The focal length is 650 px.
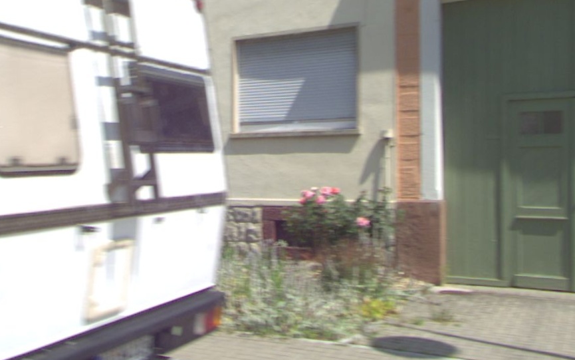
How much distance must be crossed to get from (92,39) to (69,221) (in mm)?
908

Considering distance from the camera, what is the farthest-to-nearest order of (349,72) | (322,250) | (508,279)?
1. (349,72)
2. (508,279)
3. (322,250)

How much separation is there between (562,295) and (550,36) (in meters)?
2.87

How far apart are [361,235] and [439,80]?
7.52ft

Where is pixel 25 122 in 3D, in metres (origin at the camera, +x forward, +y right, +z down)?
(2.64, -1.11, -0.24)

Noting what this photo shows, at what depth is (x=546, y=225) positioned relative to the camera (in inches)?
328

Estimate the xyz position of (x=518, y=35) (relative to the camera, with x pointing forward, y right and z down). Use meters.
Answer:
(8.40, 2.68, -1.65)

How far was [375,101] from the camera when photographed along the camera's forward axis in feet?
29.0

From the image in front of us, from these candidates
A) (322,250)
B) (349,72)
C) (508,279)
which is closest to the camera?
(322,250)

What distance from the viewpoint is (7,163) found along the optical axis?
250 cm

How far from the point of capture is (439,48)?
854 cm

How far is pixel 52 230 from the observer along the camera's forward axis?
2.71 m

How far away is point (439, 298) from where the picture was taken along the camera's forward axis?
783 centimetres

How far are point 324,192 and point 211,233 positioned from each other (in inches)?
198

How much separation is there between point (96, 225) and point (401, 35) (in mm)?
6431

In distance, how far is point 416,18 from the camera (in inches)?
340

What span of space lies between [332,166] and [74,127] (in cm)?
629

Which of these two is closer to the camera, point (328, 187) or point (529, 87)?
point (529, 87)

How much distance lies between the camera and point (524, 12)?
8357 millimetres

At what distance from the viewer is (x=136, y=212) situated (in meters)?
3.07

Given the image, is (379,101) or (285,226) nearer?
(285,226)

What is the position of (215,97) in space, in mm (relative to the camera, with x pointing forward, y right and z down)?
(4305, -478, -524)

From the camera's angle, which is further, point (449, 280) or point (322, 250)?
point (449, 280)
